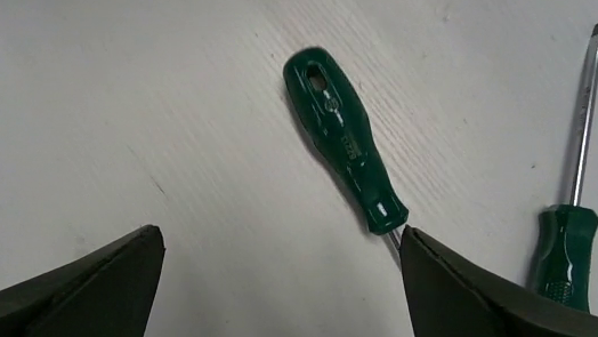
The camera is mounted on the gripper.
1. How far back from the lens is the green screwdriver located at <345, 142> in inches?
8.4 inches
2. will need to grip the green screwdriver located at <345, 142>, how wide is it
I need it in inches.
1.0 inches
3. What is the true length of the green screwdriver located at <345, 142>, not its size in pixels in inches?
3.8 inches
